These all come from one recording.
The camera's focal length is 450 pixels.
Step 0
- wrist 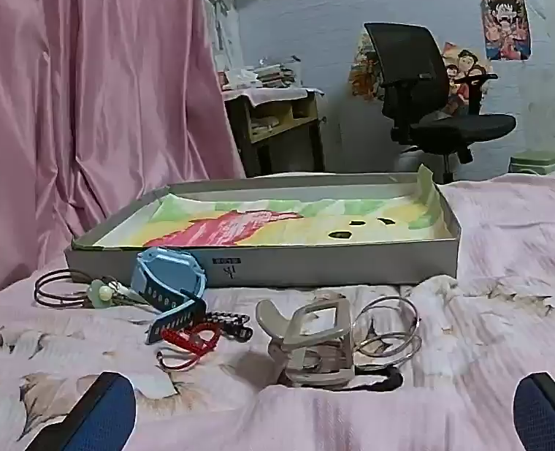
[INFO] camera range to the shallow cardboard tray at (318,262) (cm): 33.6
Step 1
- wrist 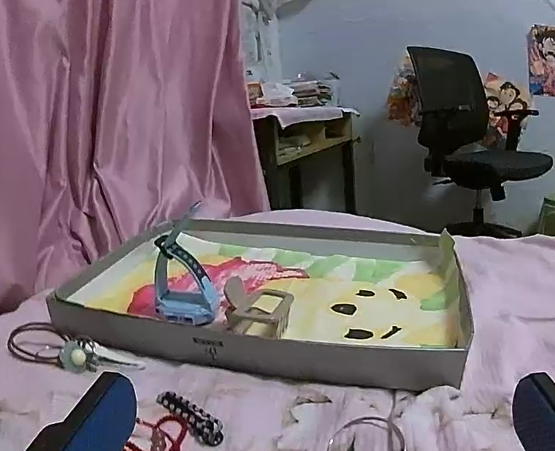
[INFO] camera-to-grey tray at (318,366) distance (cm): 29.1
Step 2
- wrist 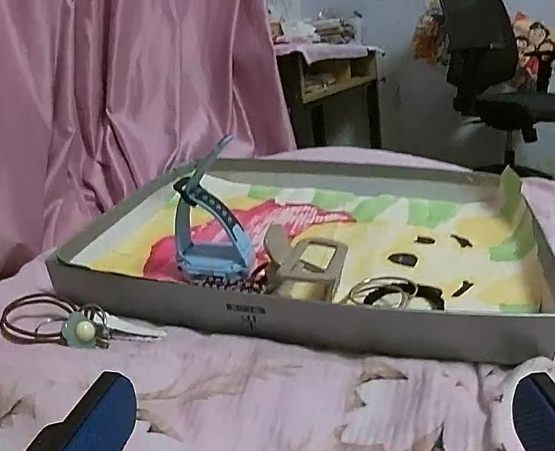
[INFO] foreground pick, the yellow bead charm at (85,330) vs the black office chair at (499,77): yellow bead charm
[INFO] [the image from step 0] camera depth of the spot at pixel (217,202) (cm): 59.6
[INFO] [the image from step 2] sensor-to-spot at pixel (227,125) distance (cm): 109.0
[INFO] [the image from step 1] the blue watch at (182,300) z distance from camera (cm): 38.4
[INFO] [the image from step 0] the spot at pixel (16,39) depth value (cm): 67.6
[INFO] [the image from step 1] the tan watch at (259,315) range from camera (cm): 32.5
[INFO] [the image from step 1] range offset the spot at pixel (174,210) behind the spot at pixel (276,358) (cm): 73.1
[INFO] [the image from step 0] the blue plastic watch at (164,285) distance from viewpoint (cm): 30.1
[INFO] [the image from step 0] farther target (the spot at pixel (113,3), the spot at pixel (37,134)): spot at pixel (113,3)
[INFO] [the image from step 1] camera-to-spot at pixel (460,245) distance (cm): 60.1
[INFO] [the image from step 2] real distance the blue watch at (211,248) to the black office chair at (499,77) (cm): 187.6
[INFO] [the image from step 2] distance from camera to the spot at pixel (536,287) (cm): 26.4
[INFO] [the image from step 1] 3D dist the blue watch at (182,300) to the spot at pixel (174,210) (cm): 67.0
